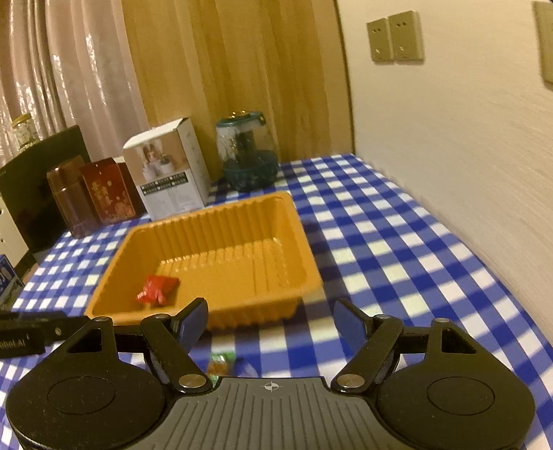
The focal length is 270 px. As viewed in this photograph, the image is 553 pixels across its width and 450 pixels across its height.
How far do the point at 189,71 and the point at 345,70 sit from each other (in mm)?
378

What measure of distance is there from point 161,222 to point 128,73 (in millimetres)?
1299

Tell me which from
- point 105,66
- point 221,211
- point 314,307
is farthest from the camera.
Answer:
point 105,66

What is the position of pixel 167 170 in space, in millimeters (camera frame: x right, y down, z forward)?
(-220, -112, 512)

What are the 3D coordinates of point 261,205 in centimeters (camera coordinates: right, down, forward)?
(-2.2, -2.9, 40.7)

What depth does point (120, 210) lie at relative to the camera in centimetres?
57.4

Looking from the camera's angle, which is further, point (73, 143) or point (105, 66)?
point (105, 66)

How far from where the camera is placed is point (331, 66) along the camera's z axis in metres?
0.576

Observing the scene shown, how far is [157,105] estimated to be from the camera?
1.840 feet

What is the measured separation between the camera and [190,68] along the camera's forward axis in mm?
531

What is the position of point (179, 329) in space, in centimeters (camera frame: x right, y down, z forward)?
(-3.7, 4.0, 9.3)

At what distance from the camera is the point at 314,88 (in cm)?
60.1

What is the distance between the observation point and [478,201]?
0.948 feet

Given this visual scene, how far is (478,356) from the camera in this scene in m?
0.053

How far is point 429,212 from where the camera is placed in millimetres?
418

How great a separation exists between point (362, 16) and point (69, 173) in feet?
2.461

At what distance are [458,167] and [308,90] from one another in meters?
0.417

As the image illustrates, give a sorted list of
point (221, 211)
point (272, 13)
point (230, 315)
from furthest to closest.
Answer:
point (272, 13) > point (221, 211) > point (230, 315)

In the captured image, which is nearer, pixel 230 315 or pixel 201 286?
pixel 230 315

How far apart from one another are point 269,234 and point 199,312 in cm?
30.9

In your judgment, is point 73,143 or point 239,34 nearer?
point 239,34

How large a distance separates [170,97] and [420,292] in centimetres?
63.4

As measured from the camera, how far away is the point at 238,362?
24.9 centimetres
